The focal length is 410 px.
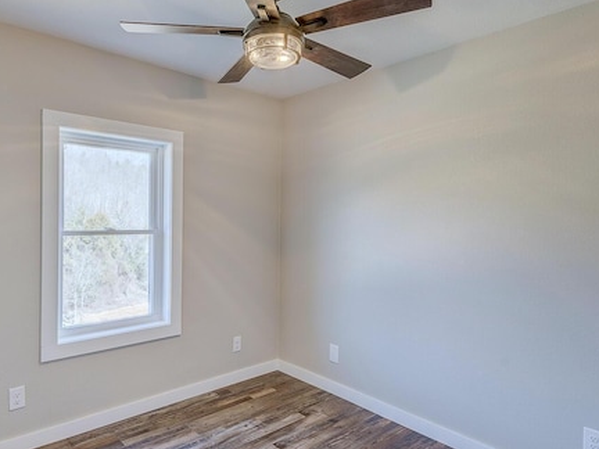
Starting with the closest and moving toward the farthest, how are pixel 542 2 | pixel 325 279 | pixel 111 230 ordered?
pixel 542 2, pixel 111 230, pixel 325 279

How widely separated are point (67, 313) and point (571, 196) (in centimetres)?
297

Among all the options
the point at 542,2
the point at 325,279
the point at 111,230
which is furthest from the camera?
the point at 325,279

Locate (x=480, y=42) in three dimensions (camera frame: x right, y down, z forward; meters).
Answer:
(1.05, -1.07, 2.52)

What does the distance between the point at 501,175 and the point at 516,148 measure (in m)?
0.16

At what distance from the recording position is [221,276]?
129 inches

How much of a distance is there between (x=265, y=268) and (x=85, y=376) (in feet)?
5.36

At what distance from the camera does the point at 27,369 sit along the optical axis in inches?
88.9

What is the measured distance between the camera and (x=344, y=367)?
3230 mm

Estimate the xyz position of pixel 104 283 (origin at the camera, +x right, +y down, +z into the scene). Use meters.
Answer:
(-1.34, 0.40, 2.70)

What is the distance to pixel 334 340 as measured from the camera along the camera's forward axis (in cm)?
330

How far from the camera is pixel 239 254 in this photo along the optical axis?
11.1 ft

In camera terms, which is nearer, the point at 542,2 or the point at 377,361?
the point at 542,2

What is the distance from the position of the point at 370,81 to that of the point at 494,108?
2.98 feet

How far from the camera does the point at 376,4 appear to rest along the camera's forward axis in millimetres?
1512

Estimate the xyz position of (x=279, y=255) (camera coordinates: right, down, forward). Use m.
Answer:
(-0.20, 0.28, 3.72)

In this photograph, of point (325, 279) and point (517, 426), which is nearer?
point (517, 426)

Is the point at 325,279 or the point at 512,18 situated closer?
the point at 512,18

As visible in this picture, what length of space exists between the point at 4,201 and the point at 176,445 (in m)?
1.74

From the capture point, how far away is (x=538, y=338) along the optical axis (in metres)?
2.31

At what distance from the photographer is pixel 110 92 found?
2.59 meters

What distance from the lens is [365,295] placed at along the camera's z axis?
309cm

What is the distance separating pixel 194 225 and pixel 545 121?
2.30 metres
